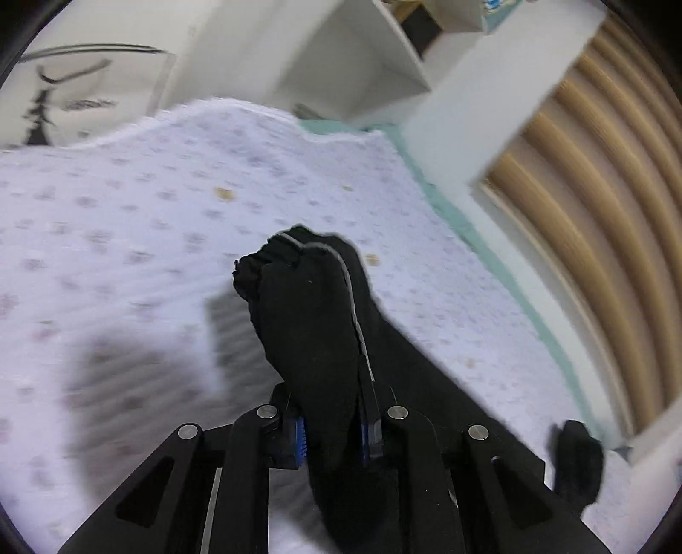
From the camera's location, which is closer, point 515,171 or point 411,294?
point 411,294

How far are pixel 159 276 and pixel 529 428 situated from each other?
599mm

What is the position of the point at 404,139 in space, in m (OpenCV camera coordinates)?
(0.224, -0.498, 0.744)

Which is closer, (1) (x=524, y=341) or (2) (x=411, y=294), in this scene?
(2) (x=411, y=294)

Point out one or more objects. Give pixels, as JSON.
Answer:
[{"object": "bunched sleeve", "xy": [307, 307]}]

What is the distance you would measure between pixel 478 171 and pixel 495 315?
44.0 centimetres

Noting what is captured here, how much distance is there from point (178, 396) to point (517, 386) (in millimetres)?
546

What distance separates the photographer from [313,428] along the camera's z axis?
8.8 cm

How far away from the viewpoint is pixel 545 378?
50.6cm

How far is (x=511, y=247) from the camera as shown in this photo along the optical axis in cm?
66.0

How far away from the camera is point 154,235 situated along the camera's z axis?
0.19 m

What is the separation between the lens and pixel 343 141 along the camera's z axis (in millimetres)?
563

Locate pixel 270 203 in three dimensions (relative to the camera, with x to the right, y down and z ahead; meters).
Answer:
(-0.084, -0.111, 0.313)

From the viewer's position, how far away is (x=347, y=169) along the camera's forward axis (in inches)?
19.84

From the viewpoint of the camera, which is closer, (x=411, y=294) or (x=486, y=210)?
(x=411, y=294)

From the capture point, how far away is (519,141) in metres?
0.54

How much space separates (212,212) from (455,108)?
0.80m

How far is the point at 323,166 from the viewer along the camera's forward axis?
455mm
